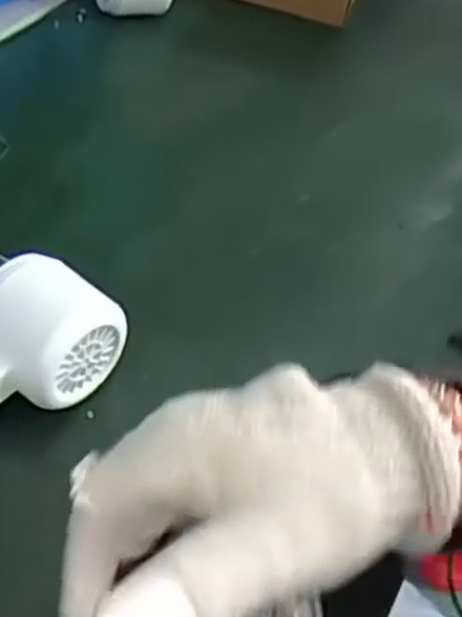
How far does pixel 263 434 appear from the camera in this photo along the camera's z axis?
10.20 inches

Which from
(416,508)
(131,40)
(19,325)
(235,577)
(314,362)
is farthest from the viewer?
(131,40)

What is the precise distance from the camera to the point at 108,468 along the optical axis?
26.8 cm

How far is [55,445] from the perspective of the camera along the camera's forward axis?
0.375 meters

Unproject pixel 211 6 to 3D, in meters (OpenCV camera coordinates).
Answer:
(-0.017, -0.259, 0.723)

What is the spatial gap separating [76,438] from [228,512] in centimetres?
15.5

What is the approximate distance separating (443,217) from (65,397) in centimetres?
29.3

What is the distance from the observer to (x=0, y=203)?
0.500 metres

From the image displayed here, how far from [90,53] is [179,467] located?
0.479m

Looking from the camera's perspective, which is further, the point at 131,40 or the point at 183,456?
the point at 131,40

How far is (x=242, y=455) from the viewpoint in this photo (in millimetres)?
256

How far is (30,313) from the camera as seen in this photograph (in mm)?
364

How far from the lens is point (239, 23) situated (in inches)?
28.18

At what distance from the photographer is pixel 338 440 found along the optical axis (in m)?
0.257

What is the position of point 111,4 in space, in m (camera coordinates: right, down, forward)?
(-0.095, -0.240, 0.665)

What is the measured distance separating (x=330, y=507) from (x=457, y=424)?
0.058 m

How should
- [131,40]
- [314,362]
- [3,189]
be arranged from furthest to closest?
1. [131,40]
2. [314,362]
3. [3,189]

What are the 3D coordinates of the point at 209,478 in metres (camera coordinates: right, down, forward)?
(-0.007, 0.054, 0.257)

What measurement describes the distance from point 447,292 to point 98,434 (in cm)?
25.8

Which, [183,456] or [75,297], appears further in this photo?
[75,297]

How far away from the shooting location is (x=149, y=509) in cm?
26.3

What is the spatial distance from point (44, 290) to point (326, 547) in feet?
0.608
